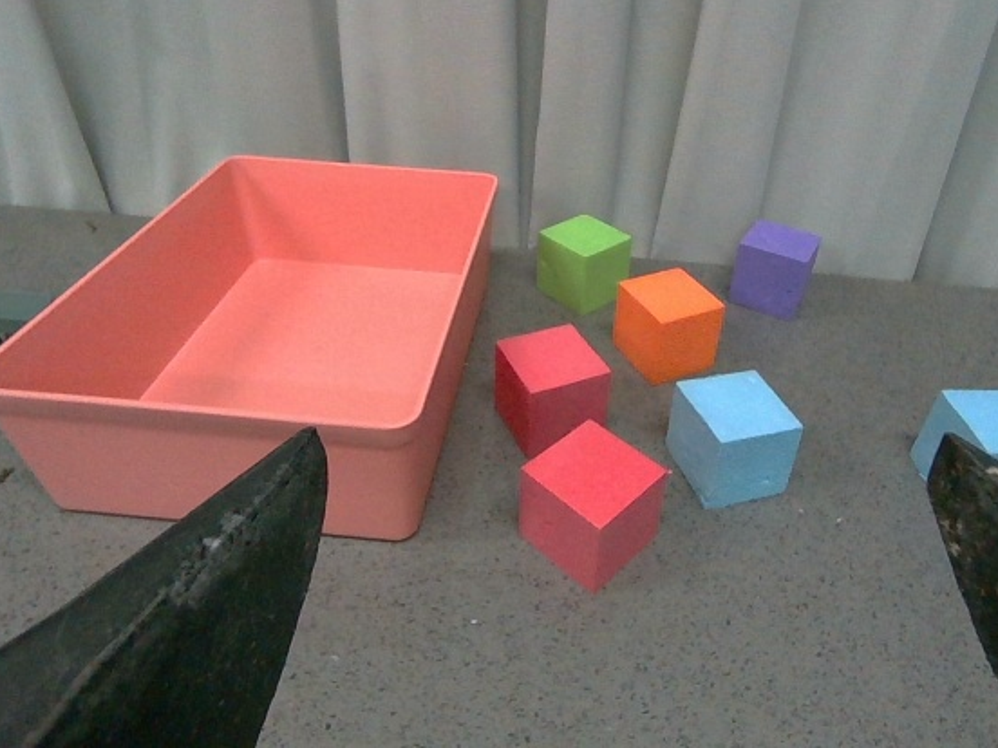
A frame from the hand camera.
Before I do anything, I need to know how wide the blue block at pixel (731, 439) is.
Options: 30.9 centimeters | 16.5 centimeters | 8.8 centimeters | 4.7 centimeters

8.8 centimeters

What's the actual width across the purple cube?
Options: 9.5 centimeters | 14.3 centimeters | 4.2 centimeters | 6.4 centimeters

6.4 centimeters

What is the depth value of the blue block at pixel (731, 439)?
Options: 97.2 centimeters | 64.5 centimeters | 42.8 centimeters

42.8 centimeters

